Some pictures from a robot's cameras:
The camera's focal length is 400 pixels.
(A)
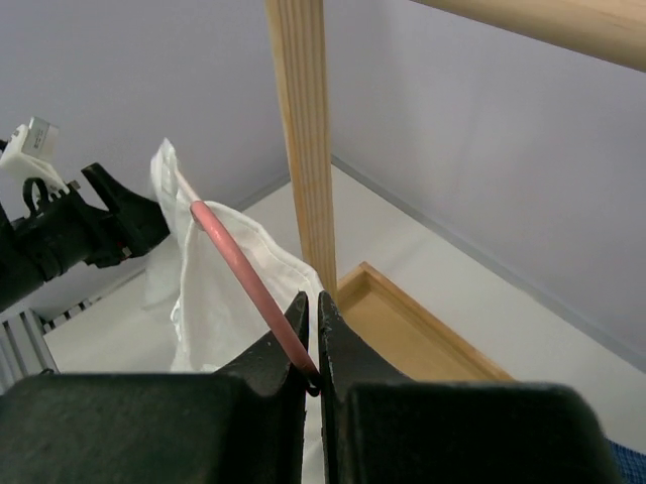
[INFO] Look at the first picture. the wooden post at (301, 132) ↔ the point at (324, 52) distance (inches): 2.9
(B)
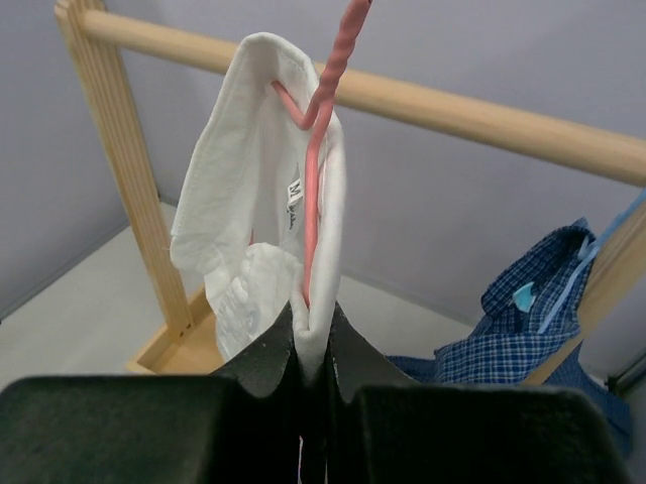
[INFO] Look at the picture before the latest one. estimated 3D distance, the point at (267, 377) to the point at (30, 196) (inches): 15.5
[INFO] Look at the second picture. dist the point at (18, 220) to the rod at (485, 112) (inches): 36.0
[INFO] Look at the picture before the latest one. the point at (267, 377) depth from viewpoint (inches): 2.9
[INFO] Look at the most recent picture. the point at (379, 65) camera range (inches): 23.8
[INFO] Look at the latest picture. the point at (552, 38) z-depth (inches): 18.9
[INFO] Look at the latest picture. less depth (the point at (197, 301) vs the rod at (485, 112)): rod at (485, 112)
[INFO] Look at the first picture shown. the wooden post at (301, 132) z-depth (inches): 14.8
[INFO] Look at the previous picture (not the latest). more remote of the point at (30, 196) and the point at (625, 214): point at (625, 214)
